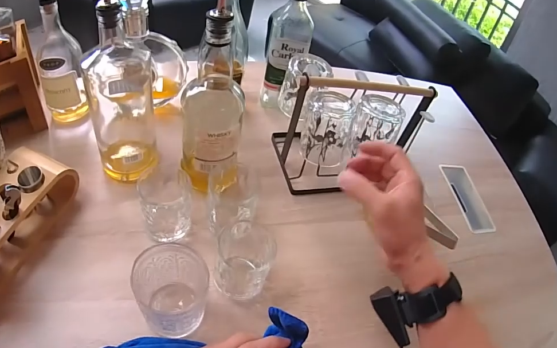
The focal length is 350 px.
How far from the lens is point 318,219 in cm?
52.0

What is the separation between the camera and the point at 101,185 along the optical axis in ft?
1.568

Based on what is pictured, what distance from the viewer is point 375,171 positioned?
1.373ft

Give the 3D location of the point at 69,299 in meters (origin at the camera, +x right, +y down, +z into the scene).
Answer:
(-0.256, 0.150, 0.358)

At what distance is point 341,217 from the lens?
53.4 cm

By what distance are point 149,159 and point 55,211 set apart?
160 millimetres

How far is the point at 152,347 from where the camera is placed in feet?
1.039

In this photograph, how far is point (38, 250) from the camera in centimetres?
38.0

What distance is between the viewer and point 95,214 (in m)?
0.442

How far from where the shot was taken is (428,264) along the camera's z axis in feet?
1.084

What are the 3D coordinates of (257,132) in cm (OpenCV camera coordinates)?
(-3.5, -7.3, 61.7)

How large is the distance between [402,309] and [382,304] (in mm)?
23

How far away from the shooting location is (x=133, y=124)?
20.05 inches

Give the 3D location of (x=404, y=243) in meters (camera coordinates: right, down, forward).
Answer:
(0.129, 0.065, 0.334)
